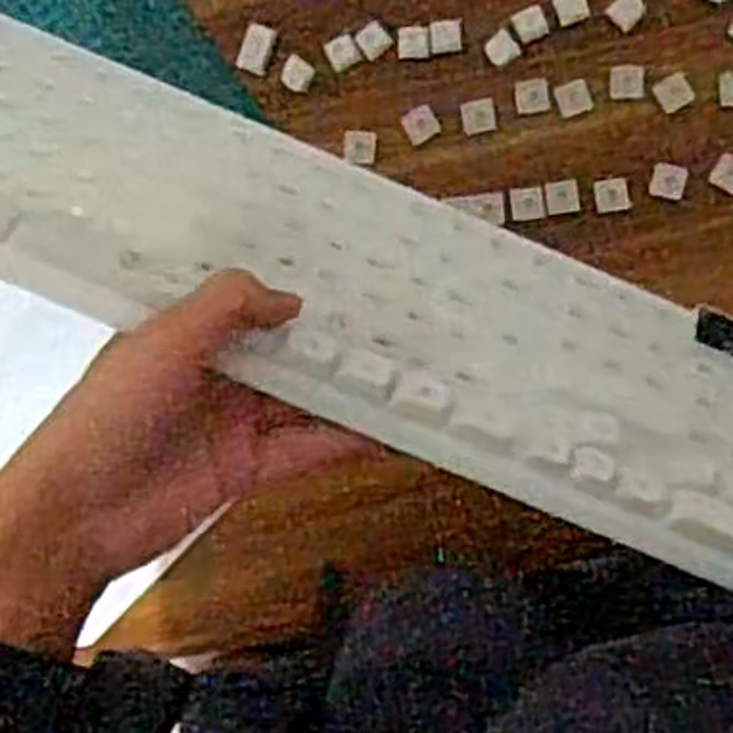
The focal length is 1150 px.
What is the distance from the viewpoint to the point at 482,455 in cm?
43.7

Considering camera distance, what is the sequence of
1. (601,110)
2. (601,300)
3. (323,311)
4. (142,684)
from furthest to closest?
(601,110) > (601,300) > (323,311) > (142,684)

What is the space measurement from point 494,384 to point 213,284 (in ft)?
0.392

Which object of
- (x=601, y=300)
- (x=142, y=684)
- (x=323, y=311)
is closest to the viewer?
(x=142, y=684)

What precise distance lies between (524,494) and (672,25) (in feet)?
1.132

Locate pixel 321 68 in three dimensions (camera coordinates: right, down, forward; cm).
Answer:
(-2.7, -17.5, 67.2)

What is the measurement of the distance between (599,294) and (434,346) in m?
0.092

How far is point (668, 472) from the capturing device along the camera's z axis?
0.462 metres

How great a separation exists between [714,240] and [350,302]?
0.948ft

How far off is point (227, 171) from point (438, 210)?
0.311 feet

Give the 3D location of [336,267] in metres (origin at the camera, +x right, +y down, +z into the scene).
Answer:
(-0.012, -0.041, 0.476)

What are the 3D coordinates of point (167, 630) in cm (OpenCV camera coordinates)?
(-12.3, 16.3, 71.0)

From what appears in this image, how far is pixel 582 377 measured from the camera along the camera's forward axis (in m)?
0.482

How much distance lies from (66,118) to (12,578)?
20.3 cm

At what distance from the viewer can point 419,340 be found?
0.463 m

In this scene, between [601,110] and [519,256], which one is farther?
[601,110]

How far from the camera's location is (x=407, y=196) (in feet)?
1.679

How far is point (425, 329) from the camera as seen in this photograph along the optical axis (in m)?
0.468

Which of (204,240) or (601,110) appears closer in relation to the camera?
(204,240)

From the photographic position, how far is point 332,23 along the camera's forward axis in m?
0.670

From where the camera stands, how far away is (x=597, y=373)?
48.5 cm

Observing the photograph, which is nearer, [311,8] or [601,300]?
[601,300]

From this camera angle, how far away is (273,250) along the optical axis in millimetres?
472
